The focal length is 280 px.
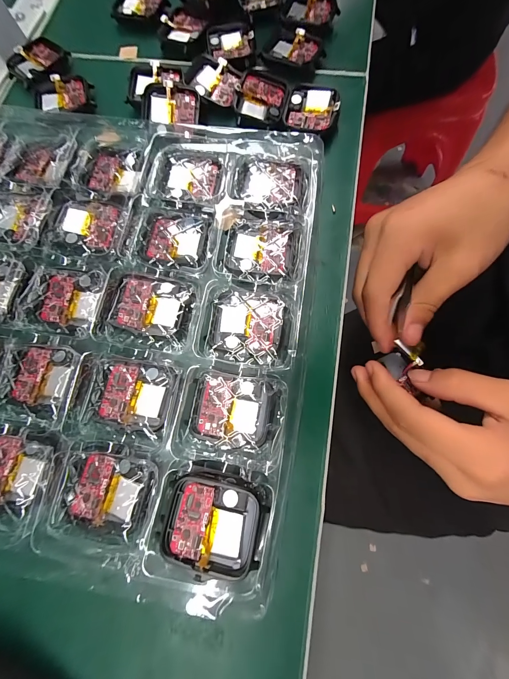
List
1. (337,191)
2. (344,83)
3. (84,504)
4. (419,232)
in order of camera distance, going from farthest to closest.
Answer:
(344,83) > (337,191) > (419,232) > (84,504)

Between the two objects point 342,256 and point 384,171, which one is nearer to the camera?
point 342,256

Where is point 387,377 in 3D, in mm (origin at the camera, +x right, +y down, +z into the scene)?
(87, 25, 184)

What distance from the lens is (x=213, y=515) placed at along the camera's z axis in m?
0.133

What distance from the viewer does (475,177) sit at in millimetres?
176

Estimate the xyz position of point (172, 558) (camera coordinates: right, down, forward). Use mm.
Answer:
(-37, 98, 126)

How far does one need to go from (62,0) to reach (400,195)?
110.7 centimetres

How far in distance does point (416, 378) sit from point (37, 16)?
1.518 ft

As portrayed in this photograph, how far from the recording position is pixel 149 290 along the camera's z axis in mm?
171

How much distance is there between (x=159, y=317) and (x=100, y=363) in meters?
0.041

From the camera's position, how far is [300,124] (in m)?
0.202

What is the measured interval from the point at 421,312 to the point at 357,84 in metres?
0.187

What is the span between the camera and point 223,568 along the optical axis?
125 millimetres

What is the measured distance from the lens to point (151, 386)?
161 mm

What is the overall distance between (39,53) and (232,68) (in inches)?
6.64

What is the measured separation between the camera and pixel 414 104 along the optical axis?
1.922 feet

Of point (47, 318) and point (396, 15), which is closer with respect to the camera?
point (47, 318)

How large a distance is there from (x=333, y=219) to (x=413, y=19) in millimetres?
550

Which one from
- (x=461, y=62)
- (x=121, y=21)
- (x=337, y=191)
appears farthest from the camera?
(x=461, y=62)

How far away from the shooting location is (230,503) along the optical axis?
131mm

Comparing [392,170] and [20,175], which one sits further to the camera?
[392,170]

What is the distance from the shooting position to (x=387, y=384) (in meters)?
0.182

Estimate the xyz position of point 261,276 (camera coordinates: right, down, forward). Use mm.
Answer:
(4, -37, 167)
